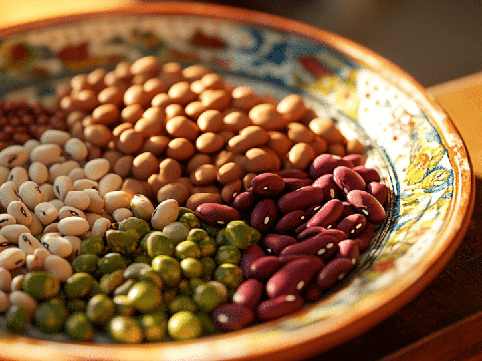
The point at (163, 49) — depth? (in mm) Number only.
365
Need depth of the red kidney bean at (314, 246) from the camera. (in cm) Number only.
26.4
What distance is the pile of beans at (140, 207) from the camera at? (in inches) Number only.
11.5
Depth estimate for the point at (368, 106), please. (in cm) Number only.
31.5
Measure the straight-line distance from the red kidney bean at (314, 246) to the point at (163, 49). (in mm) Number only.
130
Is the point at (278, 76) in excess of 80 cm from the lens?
no
